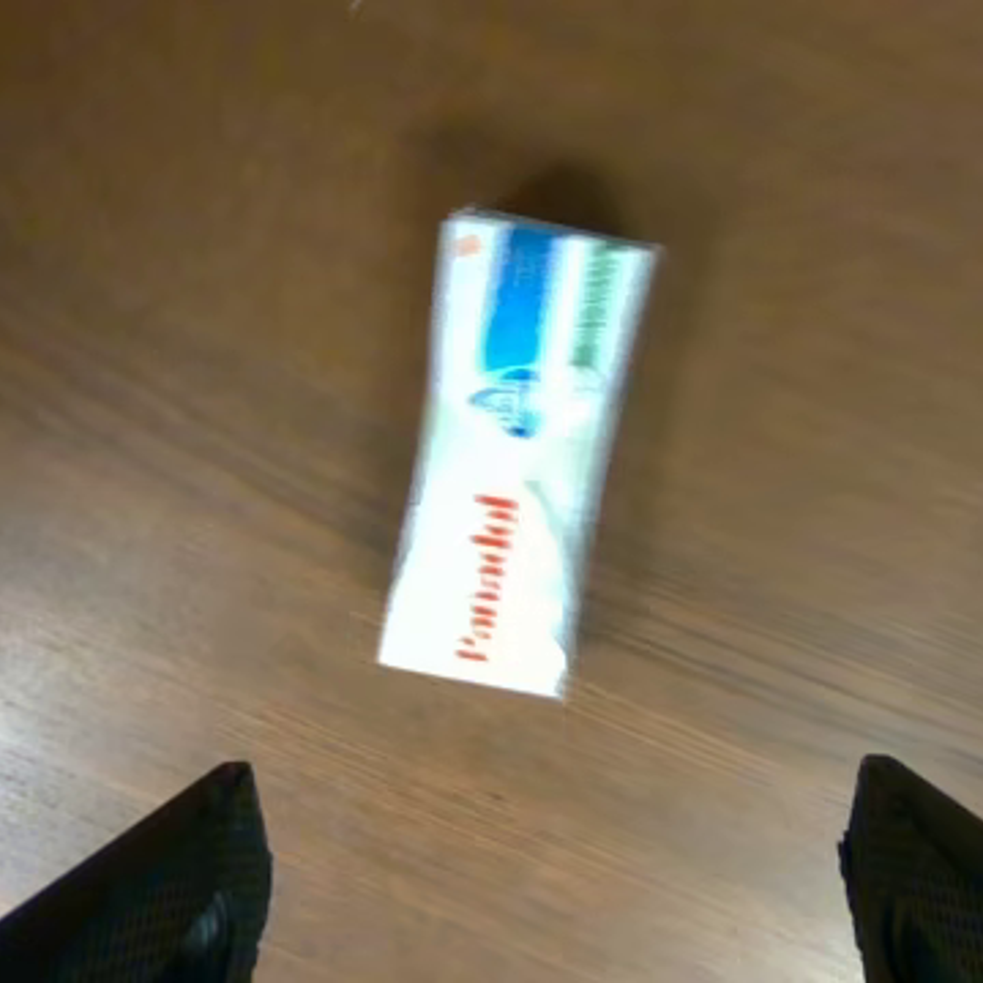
In a straight line, how far is the white toothpaste box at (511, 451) from the fingertips? Answer: approx. 0.135 m
